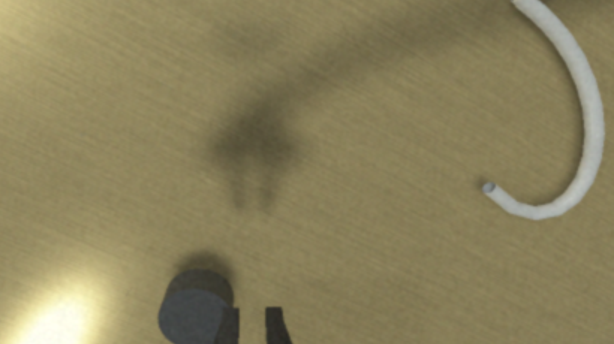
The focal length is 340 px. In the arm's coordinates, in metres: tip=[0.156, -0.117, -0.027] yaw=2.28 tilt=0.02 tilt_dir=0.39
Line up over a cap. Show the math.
Cap: pixel (193, 308)
Going straight down, the gripper lands at: (252, 247)
Offset right in the image ~ -0.029 m
Offset up in the image ~ -0.024 m
Image right, in the arm's axes = (cos(yaw), sin(yaw)) = (cos(2.28), sin(2.28)) = (-0.651, 0.759)
Image up, in the arm's axes = (-sin(yaw), cos(yaw)) = (-0.759, -0.651)
Move = offset right * image right + offset up * image up = -0.029 * (-0.651, 0.759) + (-0.024) * (-0.759, -0.651) = (0.037, -0.006) m
Target = tip + move = (0.156, -0.117) + (0.037, -0.006) = (0.193, -0.123) m
Length of the move = sqrt(0.037**2 + (-0.006)**2) = 0.037 m
Already lined up (within 0.02 m)? 0.037 >= 0.02, so no
